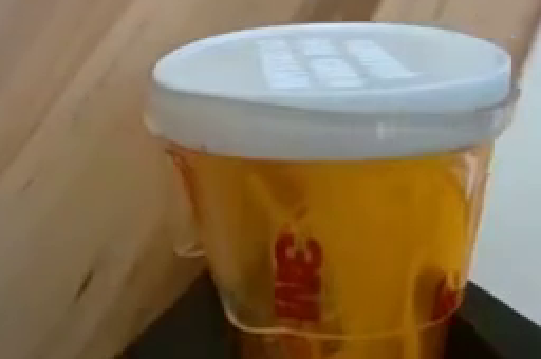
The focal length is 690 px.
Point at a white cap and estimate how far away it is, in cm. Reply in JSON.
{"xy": [305, 89], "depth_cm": 7.3}
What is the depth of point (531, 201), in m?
0.155
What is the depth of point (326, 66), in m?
0.082
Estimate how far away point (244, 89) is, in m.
0.073
